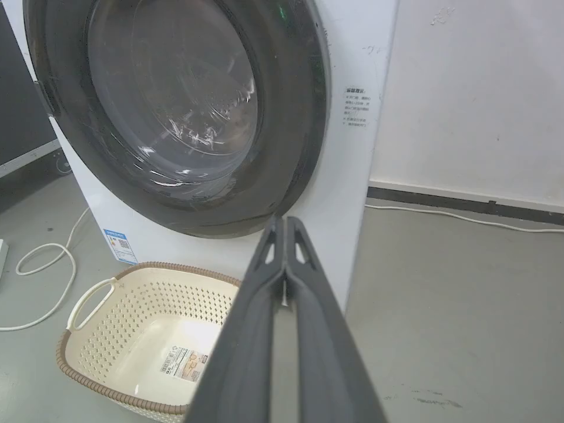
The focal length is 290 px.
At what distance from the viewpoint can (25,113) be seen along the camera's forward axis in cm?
100.7

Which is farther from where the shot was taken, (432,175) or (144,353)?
(432,175)

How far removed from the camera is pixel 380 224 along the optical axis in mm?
919

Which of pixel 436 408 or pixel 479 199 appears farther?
pixel 479 199

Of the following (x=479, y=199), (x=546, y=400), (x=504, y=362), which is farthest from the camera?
(x=479, y=199)

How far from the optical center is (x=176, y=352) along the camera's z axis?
0.586 metres

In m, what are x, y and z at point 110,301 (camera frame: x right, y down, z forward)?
(-0.335, 0.175, 0.551)

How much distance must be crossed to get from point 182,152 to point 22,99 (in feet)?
3.053

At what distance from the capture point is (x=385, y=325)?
63.7 cm

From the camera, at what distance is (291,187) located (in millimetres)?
393

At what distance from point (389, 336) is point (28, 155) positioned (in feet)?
4.454

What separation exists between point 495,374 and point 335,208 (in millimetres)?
467

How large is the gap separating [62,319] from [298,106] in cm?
73.4

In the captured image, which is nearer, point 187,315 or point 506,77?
point 187,315

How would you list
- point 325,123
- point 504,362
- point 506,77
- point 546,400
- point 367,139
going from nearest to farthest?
point 325,123 → point 367,139 → point 546,400 → point 504,362 → point 506,77

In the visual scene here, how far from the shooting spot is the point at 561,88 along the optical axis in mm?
693

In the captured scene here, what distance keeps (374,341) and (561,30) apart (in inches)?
32.67

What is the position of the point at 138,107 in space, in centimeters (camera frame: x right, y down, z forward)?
(-25.4, -18.4, 49.9)

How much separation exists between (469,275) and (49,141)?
153.6 centimetres

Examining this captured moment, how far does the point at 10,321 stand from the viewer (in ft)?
2.146

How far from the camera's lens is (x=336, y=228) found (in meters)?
0.472

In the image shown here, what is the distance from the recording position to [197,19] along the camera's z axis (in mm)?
376

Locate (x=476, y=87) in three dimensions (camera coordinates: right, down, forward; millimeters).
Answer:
(513, -326, 748)
